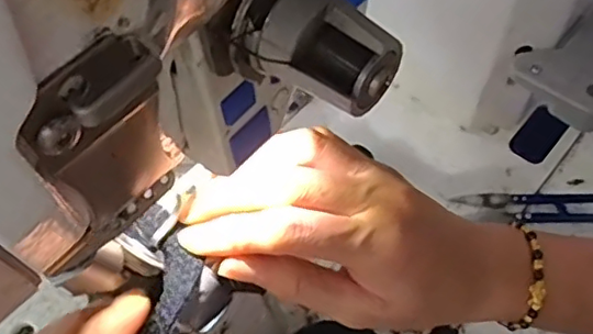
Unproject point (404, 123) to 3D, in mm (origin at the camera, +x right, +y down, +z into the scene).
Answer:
(81, -32, 481)

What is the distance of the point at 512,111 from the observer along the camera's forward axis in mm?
465

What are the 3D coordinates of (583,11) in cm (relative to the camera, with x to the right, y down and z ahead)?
(18.3, -9.9, 40.4)

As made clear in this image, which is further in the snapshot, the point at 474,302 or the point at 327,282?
the point at 474,302

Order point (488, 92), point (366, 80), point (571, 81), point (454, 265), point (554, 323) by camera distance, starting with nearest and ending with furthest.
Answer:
point (366, 80)
point (454, 265)
point (554, 323)
point (571, 81)
point (488, 92)

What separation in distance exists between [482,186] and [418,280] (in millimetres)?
218

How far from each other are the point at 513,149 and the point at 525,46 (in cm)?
8.9

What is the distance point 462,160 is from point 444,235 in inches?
8.24

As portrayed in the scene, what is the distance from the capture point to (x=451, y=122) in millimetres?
480

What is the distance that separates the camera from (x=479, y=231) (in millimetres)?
292

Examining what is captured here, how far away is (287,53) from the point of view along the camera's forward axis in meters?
0.134

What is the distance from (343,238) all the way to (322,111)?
25.5cm

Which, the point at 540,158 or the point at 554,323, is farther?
the point at 540,158

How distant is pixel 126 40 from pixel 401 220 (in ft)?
0.477

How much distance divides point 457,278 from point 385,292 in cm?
3.9

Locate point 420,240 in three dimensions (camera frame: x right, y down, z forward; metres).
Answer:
(0.050, 0.029, 0.255)

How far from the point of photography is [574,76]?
1.270 feet

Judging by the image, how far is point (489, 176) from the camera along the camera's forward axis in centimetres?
46.0

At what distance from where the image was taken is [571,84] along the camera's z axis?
0.386 metres

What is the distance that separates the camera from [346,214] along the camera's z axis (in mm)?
246

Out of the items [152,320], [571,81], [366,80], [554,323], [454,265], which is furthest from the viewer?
[571,81]

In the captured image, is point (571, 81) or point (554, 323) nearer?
point (554, 323)

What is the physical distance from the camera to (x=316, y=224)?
234mm
